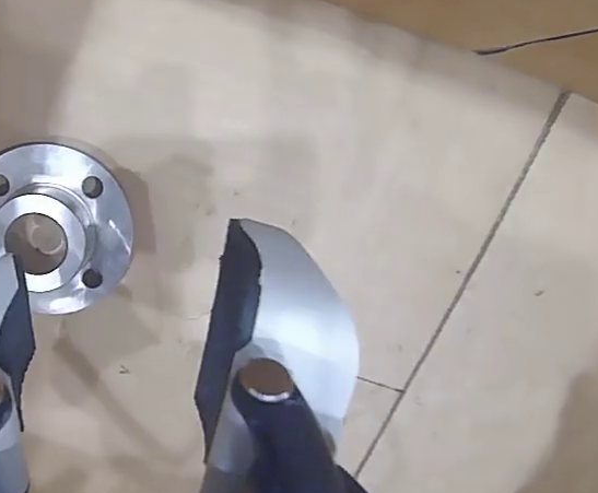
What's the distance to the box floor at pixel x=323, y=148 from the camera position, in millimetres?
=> Estimated at 176 millimetres.
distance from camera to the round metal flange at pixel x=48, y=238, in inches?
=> That's 5.9 inches.
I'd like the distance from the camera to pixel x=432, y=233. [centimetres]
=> Roughly 19.2 centimetres.
